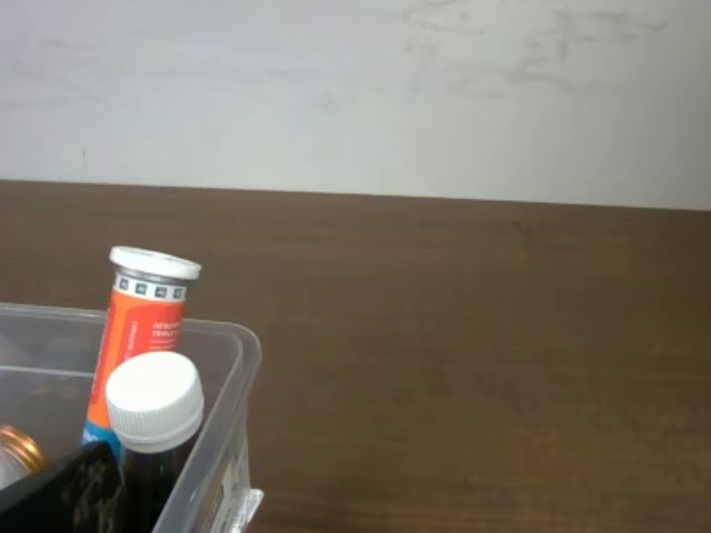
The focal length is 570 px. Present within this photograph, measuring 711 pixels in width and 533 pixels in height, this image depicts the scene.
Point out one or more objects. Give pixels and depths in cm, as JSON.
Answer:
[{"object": "orange tube", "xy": [138, 328], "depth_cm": 22.1}]

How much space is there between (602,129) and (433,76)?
7.20 inches

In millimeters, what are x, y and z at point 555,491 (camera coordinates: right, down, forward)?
(105, 118, 292)

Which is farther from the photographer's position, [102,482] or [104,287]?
[104,287]

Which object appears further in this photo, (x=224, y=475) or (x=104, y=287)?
(x=104, y=287)

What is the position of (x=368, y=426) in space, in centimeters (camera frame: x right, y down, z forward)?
(0.8, 9.4, 33.5)

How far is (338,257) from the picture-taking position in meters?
0.508

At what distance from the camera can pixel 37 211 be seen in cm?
58.9

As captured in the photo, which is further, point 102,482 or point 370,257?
point 370,257

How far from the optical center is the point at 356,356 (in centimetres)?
39.1

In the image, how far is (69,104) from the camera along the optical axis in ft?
2.003

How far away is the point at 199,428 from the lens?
20.6cm

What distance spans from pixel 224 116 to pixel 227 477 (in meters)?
0.450

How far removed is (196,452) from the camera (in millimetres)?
191

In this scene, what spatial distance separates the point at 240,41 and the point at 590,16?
336 millimetres

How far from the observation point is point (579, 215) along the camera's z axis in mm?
587

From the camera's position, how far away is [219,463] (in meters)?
0.195

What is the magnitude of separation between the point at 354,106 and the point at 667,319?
0.354 metres
